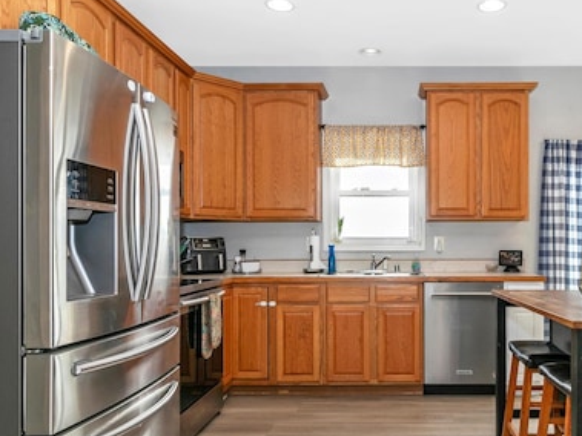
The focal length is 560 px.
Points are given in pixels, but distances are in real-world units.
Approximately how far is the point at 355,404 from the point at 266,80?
2834 millimetres

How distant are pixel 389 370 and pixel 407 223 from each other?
53.7 inches

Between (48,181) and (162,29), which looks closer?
(48,181)

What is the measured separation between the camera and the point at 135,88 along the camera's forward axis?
2.14 metres

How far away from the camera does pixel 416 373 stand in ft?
13.5

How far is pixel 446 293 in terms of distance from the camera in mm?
4112

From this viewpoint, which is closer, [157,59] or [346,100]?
[157,59]

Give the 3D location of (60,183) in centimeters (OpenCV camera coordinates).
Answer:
(-64, -9, 170)

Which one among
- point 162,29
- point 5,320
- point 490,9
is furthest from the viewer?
point 162,29

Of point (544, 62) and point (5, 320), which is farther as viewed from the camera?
point (544, 62)

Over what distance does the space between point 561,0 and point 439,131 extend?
1.35 meters

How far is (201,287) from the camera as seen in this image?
3.53 m

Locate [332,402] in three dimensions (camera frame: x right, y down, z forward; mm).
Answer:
(312, 1368, 4046)

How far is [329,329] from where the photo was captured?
423cm

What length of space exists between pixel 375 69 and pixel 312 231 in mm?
1504

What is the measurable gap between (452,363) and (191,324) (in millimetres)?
2024

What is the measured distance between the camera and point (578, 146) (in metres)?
4.53

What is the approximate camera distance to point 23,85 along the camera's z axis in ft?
5.50

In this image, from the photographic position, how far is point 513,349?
9.04 ft

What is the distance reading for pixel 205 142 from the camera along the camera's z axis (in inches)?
180

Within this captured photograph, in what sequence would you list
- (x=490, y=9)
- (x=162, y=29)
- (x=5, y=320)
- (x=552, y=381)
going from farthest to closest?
(x=162, y=29)
(x=490, y=9)
(x=552, y=381)
(x=5, y=320)

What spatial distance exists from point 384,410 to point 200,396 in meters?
1.28

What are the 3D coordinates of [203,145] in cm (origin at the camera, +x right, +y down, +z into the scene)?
(-67, -57, 456)
